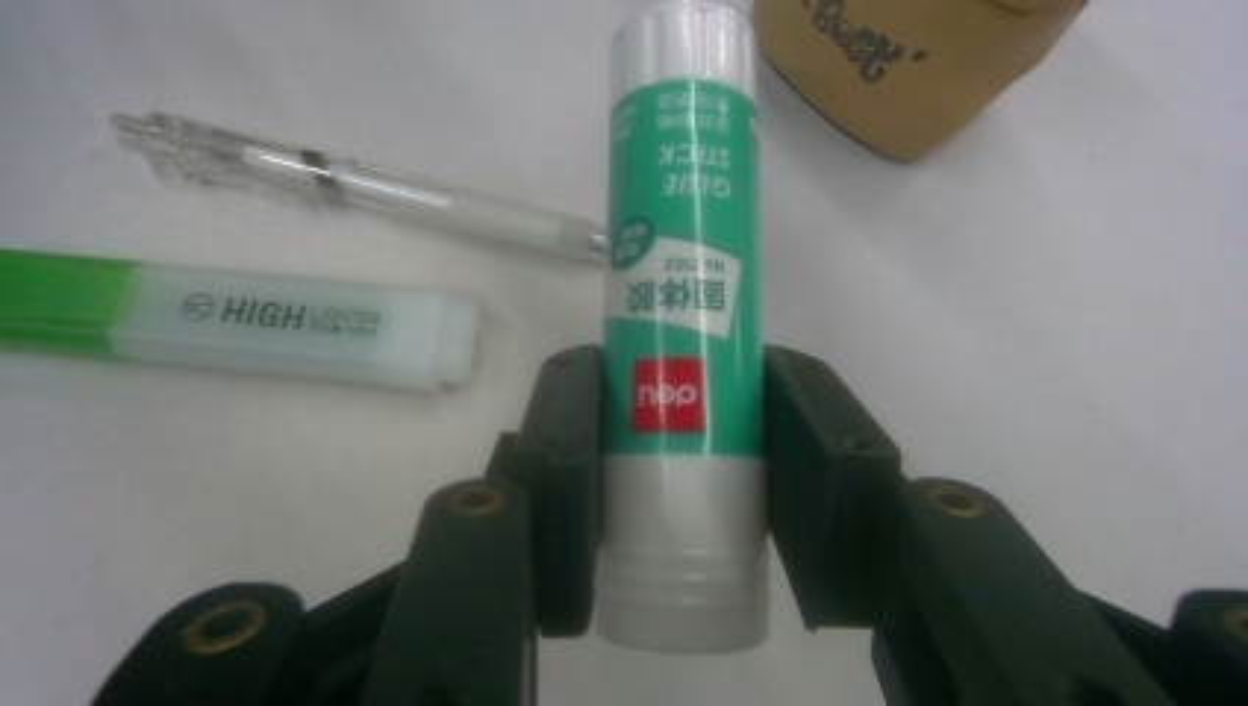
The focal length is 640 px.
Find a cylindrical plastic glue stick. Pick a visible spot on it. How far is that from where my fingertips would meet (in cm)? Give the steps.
Where the fingertips would meet: pixel (673, 390), depth ≈ 11.2 cm
Cylindrical plastic glue stick: pixel (681, 560), depth ≈ 7.1 cm
Ahead = object depth - fingertip depth = 7.1 - 11.2 = -4.1 cm
Right of the fingertips ≈ -0.2 cm
Down from the fingertips ≈ 1.7 cm
Total distance = √(ahead² + right² + down²) = √((-4.1)² + (-0.2)² + 1.7²) = 4.4 cm
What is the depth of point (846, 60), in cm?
17.9
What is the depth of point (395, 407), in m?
0.159
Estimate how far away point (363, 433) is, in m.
0.156
